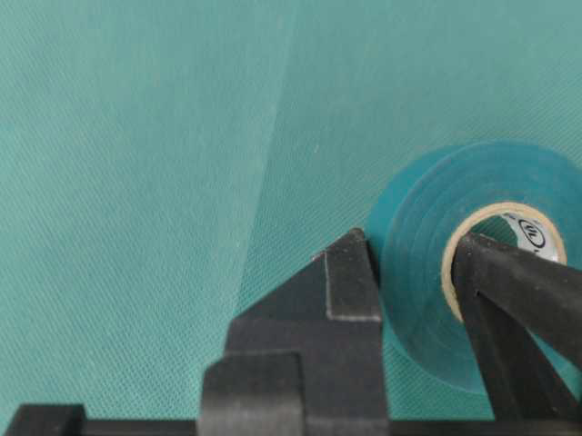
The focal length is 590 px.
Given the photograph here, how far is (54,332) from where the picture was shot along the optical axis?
0.621 ft

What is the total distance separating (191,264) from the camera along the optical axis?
195 millimetres

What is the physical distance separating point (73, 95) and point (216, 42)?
5.2cm

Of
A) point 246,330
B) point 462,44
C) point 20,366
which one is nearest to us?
point 246,330

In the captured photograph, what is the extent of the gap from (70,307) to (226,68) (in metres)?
0.096

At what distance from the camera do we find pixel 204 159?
0.200m

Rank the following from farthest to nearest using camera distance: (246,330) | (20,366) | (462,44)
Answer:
(462,44)
(20,366)
(246,330)

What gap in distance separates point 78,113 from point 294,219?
0.265ft

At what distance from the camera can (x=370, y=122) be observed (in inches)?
8.09

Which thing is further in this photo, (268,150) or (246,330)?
(268,150)

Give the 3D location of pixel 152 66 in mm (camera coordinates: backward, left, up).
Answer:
(-203, 46, 55)

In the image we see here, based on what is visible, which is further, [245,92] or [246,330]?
[245,92]

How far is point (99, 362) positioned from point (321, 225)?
85 millimetres

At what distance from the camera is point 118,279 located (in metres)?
0.192

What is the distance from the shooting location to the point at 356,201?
20.1cm

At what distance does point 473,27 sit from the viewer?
8.38 inches

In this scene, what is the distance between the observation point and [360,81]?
0.207m

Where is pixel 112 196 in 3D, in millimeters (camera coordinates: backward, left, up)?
(-196, 58, 10)

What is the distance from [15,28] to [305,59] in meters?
0.099

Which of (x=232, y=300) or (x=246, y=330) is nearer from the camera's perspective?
(x=246, y=330)

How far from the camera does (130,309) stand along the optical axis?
0.629 feet

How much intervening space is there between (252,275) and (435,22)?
11.2cm

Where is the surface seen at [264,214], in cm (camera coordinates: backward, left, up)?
(-19.9, 0.8, 0.4)
